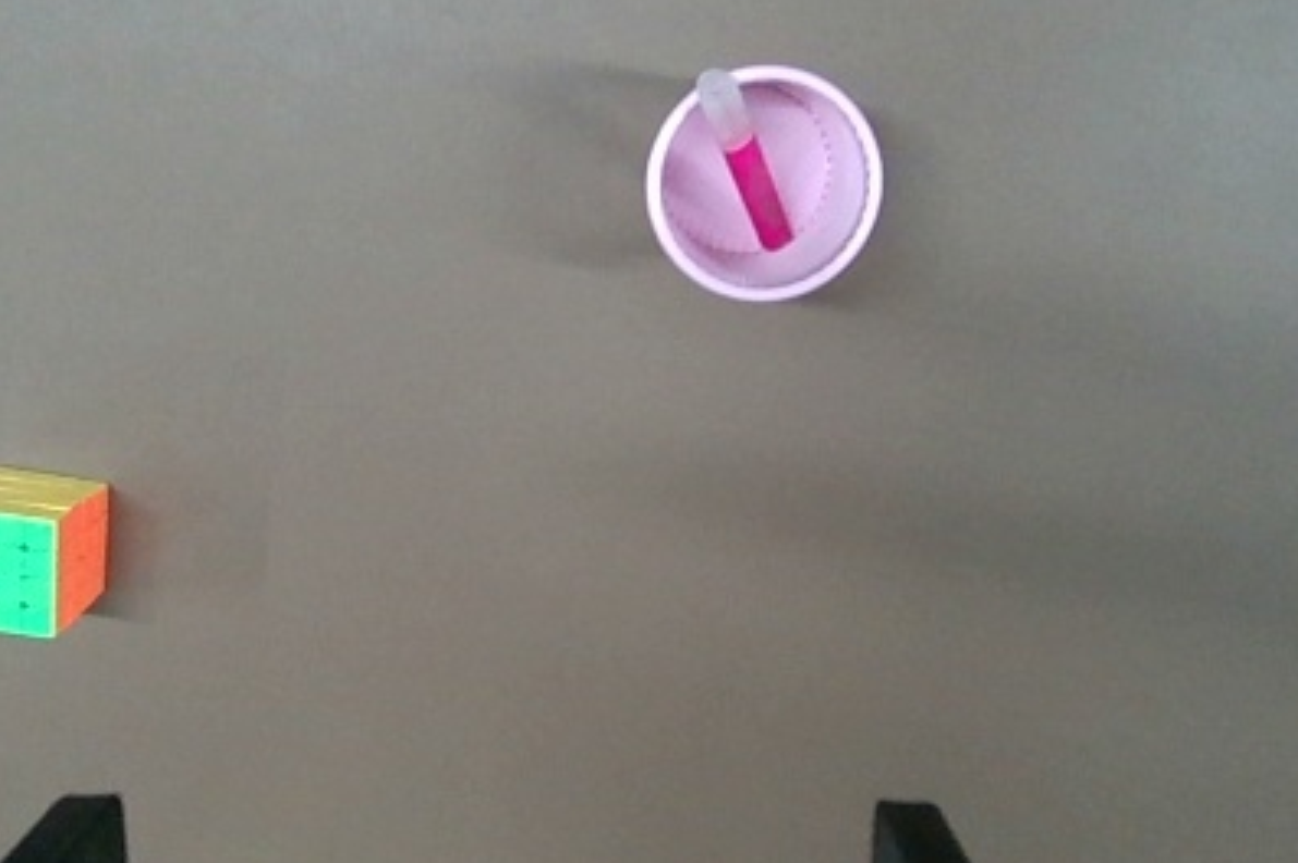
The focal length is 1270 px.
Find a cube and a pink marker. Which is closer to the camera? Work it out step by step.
Cube: pixel (21, 534), depth ≈ 57.6 cm
Pink marker: pixel (717, 89), depth ≈ 46.4 cm
Depths: 46.4 < 57.6
Answer: pink marker
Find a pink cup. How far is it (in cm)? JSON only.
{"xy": [799, 132], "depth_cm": 56.6}
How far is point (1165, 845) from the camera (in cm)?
65.5
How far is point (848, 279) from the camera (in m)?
0.589
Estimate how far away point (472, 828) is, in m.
0.669
